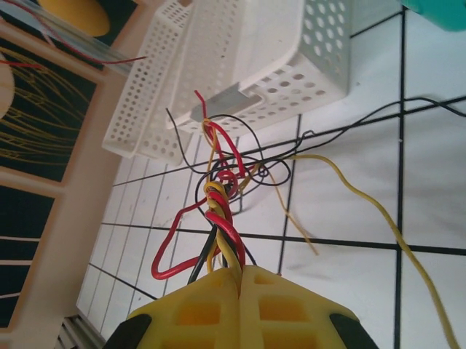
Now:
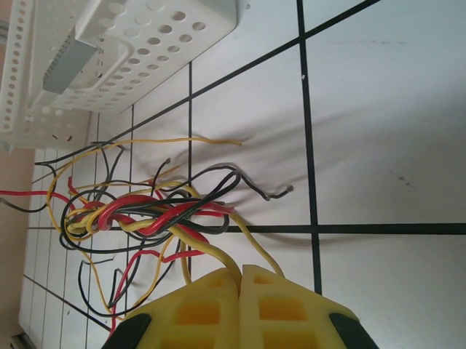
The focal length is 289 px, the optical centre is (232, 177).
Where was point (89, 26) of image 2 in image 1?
[251, 85]
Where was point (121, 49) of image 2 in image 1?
[258, 99]
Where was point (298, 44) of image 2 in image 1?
[397, 117]
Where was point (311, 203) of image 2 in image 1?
[397, 229]
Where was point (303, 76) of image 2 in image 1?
[400, 140]
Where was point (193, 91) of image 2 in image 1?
[299, 136]
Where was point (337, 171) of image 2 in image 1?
[421, 209]
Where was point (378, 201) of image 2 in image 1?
[453, 233]
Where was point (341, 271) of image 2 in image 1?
[417, 280]
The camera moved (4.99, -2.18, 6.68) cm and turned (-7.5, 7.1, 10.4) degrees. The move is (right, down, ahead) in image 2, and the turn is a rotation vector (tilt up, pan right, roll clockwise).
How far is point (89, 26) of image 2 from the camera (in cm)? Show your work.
Same point in image 1: (251, 85)
Lens distortion: small
With the camera's turn undone = (251, 85) rotated by (7.5, -7.1, -10.4) degrees = (194, 42)
Shift in x = 194 - 89 = 105 px
Pixels from centre = 194 - 232 = -38 px
Depth = (focal length × move right - pixels from centre × move ahead) / shift = (289 × 4.99 - (-38) × 6.68) / 105 = (1442.11 - (-253.84)) / 105 = 1695.95 / 105 = 16.2 cm
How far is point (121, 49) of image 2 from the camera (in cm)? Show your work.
Same point in image 1: (258, 99)
Lens distortion: small
With the camera's turn undone = (258, 99) rotated by (7.5, -7.1, -10.4) degrees = (204, 57)
Shift in x = 204 - 121 = 83 px
Pixels from centre = 204 - 232 = -28 px
Depth = (focal length × move right - pixels from centre × move ahead) / shift = (289 × 4.99 - (-28) × 6.68) / 83 = (1442.11 - (-187.04)) / 83 = 1629.15 / 83 = 19.6 cm
